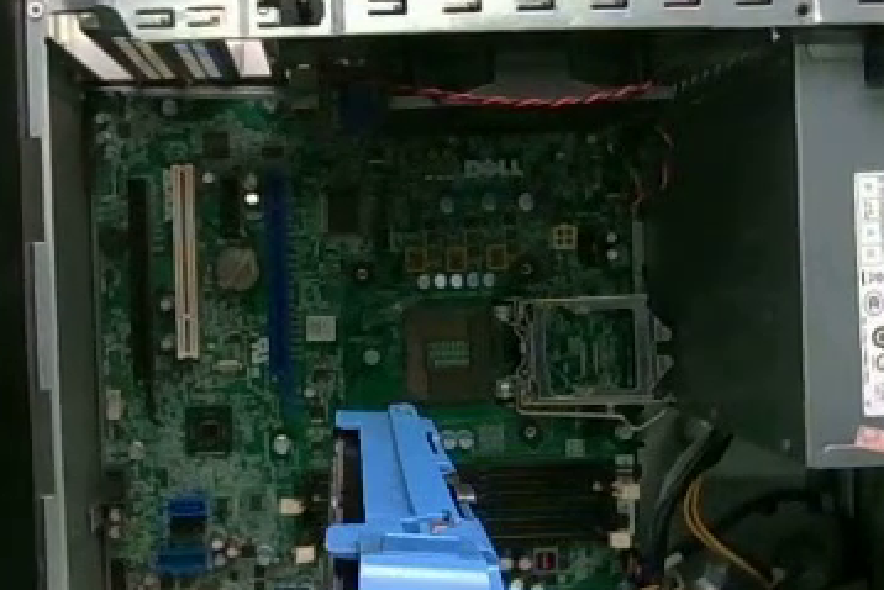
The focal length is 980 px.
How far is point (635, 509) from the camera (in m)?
0.45
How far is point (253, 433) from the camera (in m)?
0.44
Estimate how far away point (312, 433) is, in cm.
44.4
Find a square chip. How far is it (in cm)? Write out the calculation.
Position in the image: (450, 339)
Opposite edges: (449, 307), (455, 404)
Apparent span = √((455 - 449)² + (404 - 307)²) = 97 px
Physical span ≈ 4.4 cm
Depth = focal length · physical span / apparent span = 980 · 4.4 / 97 = 44.5 cm
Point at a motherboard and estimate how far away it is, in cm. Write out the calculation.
Position in the image: (302, 265)
Opposite edges: (101, 361), (657, 342)
Apparent span = √((657 - 101)² + (361 - 342)²) = 556 px
Physical span ≈ 24.8 cm
Depth = focal length · physical span / apparent span = 980 · 24.8 / 556 = 43.7 cm
